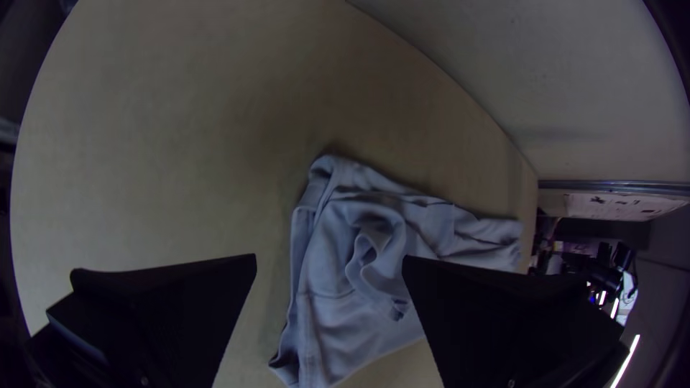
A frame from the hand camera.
dist point 127,264 to point 320,179 (centimetres):
17.6
z offset point 320,179 from point 127,264 (centimetres):
7.8
nearer the camera, point 132,116 or point 224,380:
point 132,116
measured depth of point 454,96 (centimetres):
35.7
point 189,181 or point 205,291 in front:
point 205,291
range point 189,181 to point 454,96 (centimetres):
40.2
dist point 205,291 to point 132,116 (centimetres):
16.1
